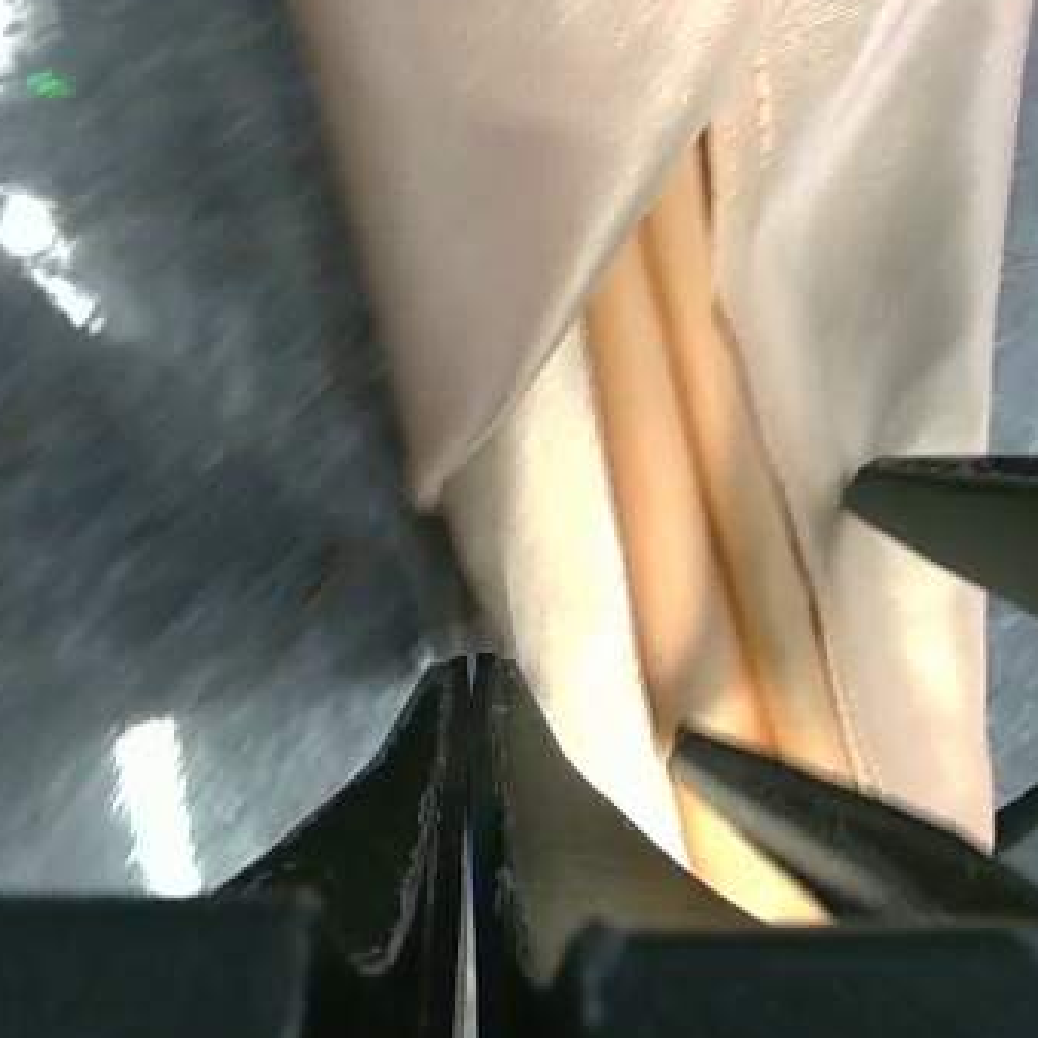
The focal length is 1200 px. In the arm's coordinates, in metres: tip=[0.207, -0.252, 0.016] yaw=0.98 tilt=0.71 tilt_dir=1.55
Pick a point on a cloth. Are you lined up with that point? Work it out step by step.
Cloth: at (667, 71)
Going straight down, the gripper lands at: (434, 661)
Offset right in the image ~ 0.017 m
Offset up in the image ~ 0.073 m
Image right, in the arm's axes = (cos(yaw), sin(yaw)) = (cos(0.98), sin(0.98)) = (0.557, 0.830)
Image up, in the arm's axes = (-sin(yaw), cos(yaw)) = (-0.830, 0.557)
Move = offset right * image right + offset up * image up = 0.017 * (0.557, 0.830) + 0.073 * (-0.830, 0.557) = (-0.051, 0.055) m
Goal = tip + move = (0.207, -0.252) + (-0.051, 0.055) = (0.156, -0.197) m
Length of the move = sqrt((-0.051)**2 + 0.055**2) = 0.075 m
Lined up (within 0.02 m)? 0.075 >= 0.02, so no
